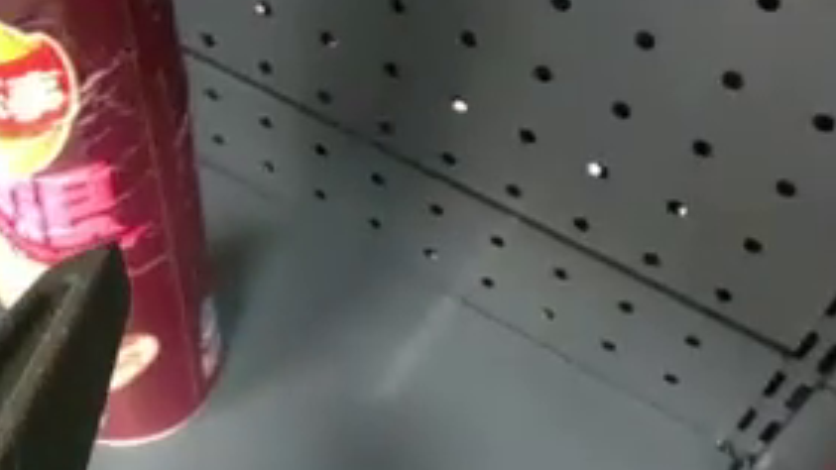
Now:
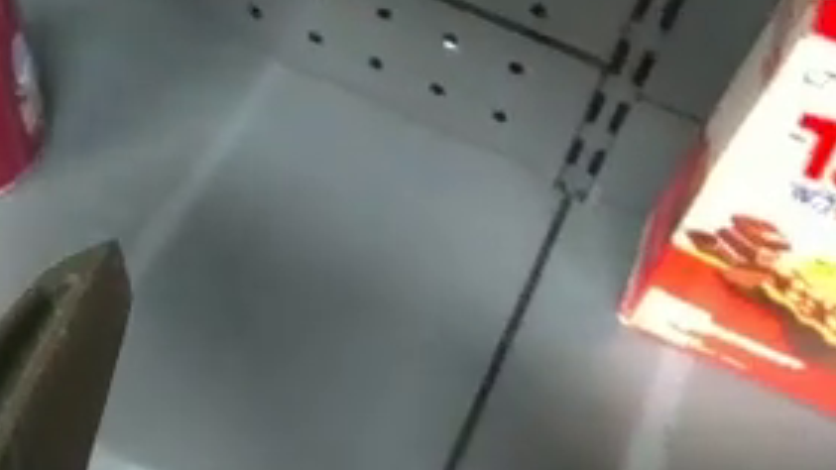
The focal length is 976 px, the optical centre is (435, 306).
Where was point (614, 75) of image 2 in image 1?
[797, 360]
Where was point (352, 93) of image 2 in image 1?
[521, 335]
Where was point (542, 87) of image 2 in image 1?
[719, 361]
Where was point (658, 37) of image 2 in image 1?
out of view
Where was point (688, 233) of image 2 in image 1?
out of view
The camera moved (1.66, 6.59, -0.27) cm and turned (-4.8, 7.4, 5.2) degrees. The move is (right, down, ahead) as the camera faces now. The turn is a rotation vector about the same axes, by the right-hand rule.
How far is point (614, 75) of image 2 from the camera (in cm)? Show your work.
Match in image 1: (797, 360)
Lens distortion: small
Corrected for the turn = (797, 360) rotated by (4.8, -7.4, -5.2) degrees = (659, 251)
Shift in y = 251 − 75 = 176 px
Pixels from centre = 251 − 306 = -55 px
Depth = (focal length × move down − pixels from centre × move ahead) ÷ shift = (976 × 6.59 − (-55) × (-0.27)) ÷ 176 = (6431.84 − 14.85) ÷ 176 = 6416.99 ÷ 176 = 36.5 cm
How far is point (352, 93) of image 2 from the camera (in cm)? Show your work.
Match in image 1: (521, 335)
Lens distortion: small
Corrected for the turn = (521, 335) rotated by (4.8, -7.4, -5.2) degrees = (393, 251)
Shift in y = 251 − 93 = 158 px
Pixels from centre = 251 − 306 = -55 px
Depth = (focal length × move down − pixels from centre × move ahead) ÷ shift = (976 × 6.59 − (-55) × (-0.27)) ÷ 158 = (6431.84 − 14.85) ÷ 158 = 6416.99 ÷ 158 = 40.6 cm
